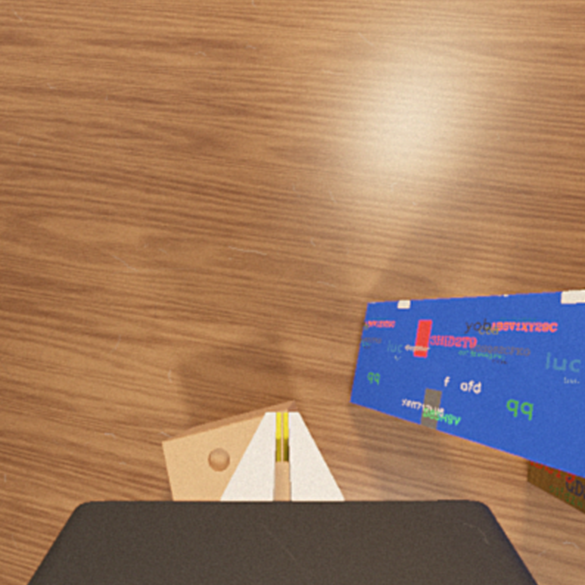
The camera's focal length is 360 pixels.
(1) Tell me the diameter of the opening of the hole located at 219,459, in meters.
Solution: 0.010
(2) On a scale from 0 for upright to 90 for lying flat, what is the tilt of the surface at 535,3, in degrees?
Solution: 90
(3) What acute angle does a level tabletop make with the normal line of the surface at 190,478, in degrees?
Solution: 90
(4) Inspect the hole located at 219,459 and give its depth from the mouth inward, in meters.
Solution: 0.004
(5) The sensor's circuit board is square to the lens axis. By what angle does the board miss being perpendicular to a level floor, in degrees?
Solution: 77
